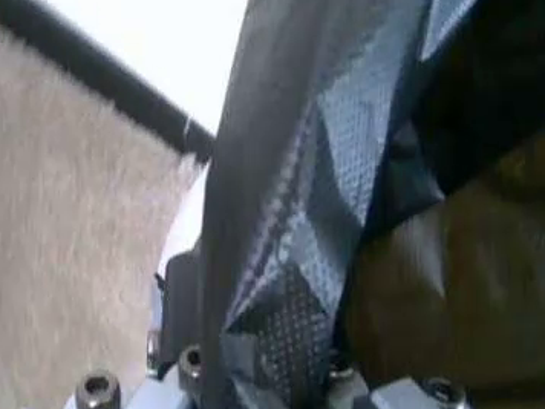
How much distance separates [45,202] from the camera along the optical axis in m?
0.480

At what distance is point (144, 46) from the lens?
1.692ft

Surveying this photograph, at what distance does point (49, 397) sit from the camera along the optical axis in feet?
1.448

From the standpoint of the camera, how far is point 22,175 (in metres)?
0.463

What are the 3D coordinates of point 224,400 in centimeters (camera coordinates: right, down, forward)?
(-0.8, 2.5, 8.4)

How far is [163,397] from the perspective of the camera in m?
0.085

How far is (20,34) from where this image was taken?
475mm

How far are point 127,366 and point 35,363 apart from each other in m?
0.113

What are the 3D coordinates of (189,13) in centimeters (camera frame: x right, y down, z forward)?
(-8.3, -14.0, 48.6)

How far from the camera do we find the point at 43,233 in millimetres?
472

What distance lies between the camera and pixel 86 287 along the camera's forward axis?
50.6 cm

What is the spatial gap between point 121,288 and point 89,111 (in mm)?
159

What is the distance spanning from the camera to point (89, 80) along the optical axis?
54.3 centimetres

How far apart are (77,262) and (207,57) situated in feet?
0.709

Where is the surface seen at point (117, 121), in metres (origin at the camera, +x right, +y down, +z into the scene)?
(-0.190, -0.076, 0.589)
